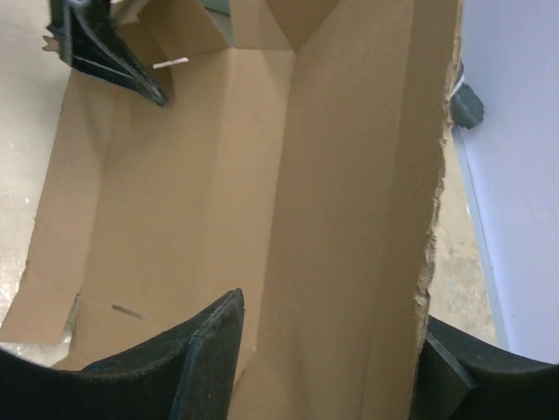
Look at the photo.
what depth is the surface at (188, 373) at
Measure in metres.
Approx. 0.083 metres
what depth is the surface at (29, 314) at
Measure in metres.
Approx. 0.413 metres
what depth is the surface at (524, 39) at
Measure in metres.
Approx. 0.509 metres
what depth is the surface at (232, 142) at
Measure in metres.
Approx. 0.361 metres
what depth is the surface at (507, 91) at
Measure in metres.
Approx. 0.547 metres
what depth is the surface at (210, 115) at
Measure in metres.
Approx. 0.372 metres
